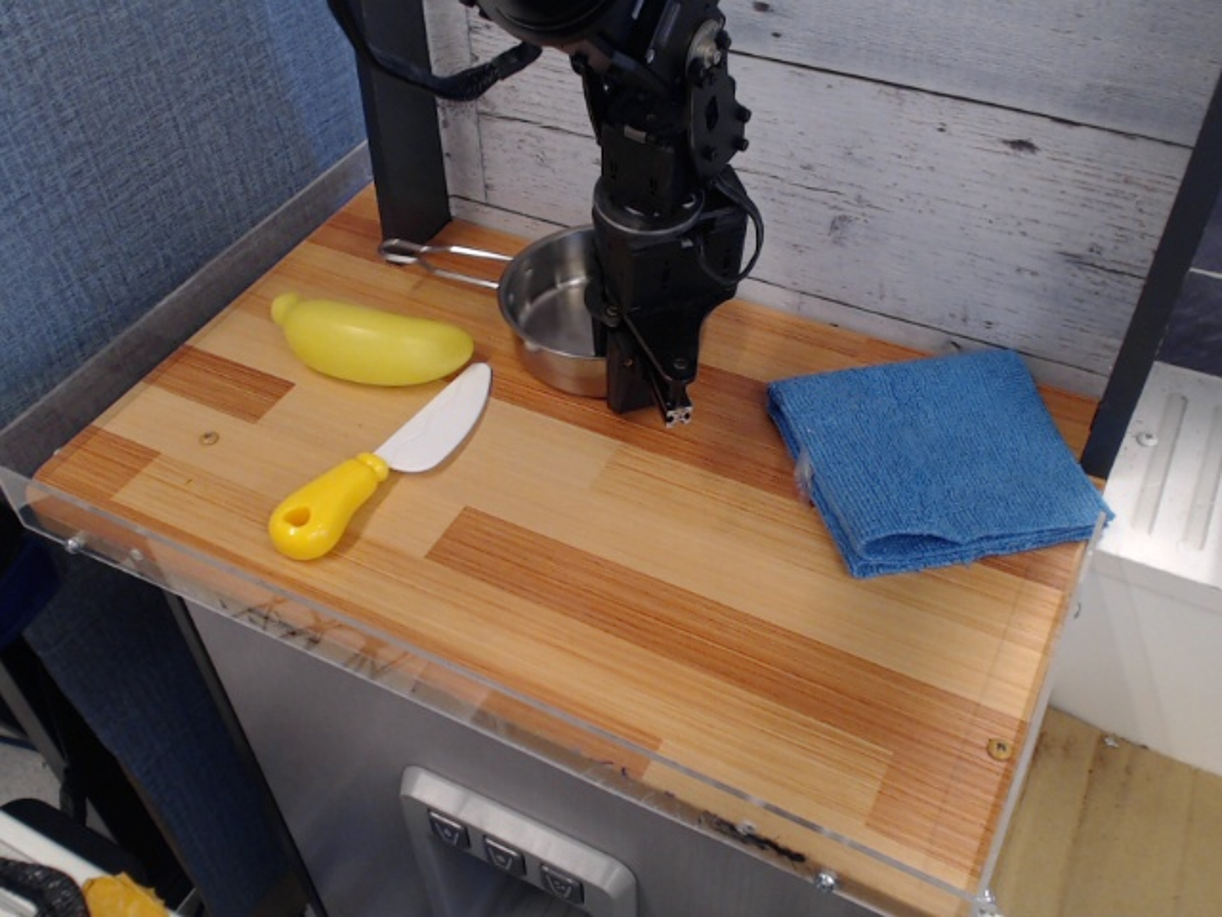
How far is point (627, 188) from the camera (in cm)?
40.5
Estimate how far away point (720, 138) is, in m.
0.39
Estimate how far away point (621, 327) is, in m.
0.49
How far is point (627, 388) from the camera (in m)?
0.47
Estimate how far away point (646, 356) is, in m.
0.45
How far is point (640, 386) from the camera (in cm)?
48.2
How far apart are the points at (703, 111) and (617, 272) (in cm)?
8.5
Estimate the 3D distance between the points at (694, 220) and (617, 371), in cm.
7.5
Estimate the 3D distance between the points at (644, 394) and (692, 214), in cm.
9.8
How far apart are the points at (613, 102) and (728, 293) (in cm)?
9.3
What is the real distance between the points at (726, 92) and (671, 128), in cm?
2.1
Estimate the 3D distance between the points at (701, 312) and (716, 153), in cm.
6.8
